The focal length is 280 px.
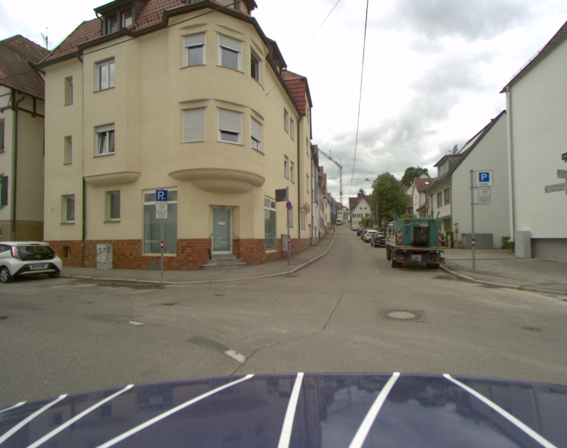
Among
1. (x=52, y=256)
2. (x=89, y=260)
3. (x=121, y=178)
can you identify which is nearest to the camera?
(x=52, y=256)

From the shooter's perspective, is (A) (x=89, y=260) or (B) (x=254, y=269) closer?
(B) (x=254, y=269)

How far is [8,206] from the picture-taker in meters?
17.0

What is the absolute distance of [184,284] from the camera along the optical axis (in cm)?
1001

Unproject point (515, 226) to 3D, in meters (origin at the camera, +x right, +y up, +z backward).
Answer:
(12.84, -0.14, -14.86)

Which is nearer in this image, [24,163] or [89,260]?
[89,260]

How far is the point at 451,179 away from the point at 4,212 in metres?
30.7

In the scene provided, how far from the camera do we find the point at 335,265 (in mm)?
16133

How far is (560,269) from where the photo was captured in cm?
1101

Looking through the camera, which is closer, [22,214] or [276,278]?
[276,278]

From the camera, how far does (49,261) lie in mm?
11414

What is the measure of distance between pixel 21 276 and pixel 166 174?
19.8 ft

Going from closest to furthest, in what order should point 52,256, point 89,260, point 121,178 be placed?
1. point 52,256
2. point 121,178
3. point 89,260

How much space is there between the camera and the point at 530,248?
550 inches

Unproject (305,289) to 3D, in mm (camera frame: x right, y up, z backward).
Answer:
(743, -2148, -9226)

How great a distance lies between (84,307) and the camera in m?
7.20

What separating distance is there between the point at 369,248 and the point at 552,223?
17.4 metres

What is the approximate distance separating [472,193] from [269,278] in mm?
7960

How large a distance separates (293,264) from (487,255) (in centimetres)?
1479

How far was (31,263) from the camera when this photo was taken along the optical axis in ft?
35.7

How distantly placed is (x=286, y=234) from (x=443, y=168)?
18.6 meters

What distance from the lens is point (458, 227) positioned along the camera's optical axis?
23.0m

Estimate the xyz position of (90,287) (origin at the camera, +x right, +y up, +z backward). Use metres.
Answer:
(-6.74, -2.24, -10.41)
